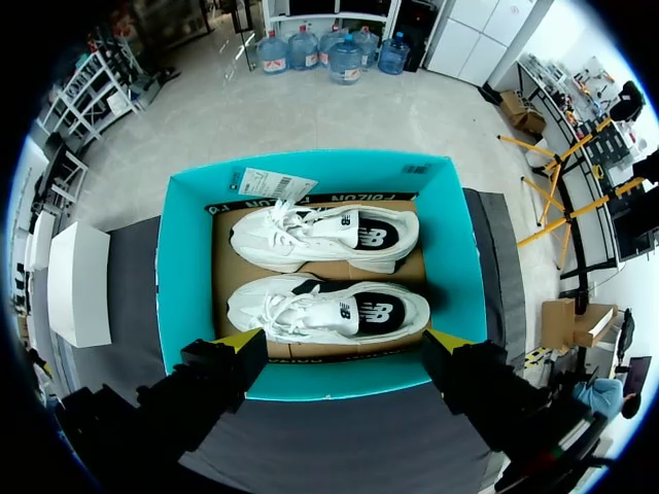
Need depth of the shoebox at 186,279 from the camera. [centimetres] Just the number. 25.7
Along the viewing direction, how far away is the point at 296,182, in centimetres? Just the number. 30.1
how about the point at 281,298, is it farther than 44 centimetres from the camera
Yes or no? No
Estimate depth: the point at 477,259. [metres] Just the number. 0.232
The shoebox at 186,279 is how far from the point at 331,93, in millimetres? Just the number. 1817
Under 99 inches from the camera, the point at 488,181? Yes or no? Yes
